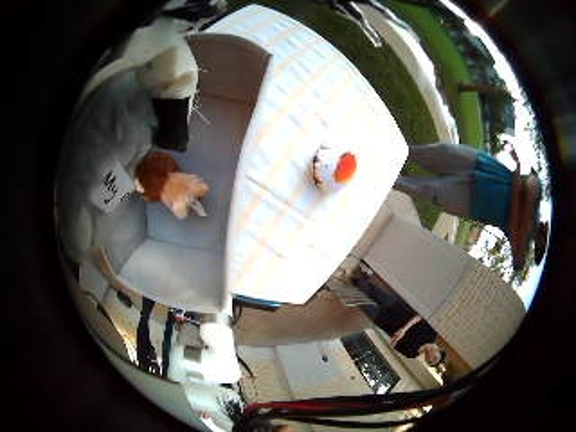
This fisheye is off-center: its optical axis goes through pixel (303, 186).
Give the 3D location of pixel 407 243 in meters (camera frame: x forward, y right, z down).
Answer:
(1.324, 1.307, 0.540)

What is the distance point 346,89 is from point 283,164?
0.828ft

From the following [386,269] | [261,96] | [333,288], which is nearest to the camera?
[261,96]

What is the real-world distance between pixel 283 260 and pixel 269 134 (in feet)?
1.020

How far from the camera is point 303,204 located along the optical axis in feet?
1.050

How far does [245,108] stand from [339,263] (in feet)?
1.671

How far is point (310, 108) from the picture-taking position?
0.850ft

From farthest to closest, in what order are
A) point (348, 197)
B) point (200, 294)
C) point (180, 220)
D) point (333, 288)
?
point (333, 288), point (348, 197), point (180, 220), point (200, 294)

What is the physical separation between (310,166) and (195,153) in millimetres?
238

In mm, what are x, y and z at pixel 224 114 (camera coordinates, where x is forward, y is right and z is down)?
(203, -139, -156)

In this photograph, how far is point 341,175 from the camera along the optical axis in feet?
0.850

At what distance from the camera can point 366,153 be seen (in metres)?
0.342

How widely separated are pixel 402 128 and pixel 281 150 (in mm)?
1800

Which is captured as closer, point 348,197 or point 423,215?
point 348,197

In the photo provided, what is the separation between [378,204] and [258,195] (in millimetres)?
380

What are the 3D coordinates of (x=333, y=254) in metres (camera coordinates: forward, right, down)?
(0.411, 0.109, 0.177)

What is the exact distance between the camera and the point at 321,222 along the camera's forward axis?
0.354 metres

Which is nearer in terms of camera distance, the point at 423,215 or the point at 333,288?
the point at 333,288

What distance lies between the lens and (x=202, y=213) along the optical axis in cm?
22.2

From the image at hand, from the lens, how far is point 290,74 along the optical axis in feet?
0.727

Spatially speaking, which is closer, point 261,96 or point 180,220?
point 261,96

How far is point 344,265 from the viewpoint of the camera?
159.8 centimetres

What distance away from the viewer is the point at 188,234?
237 mm
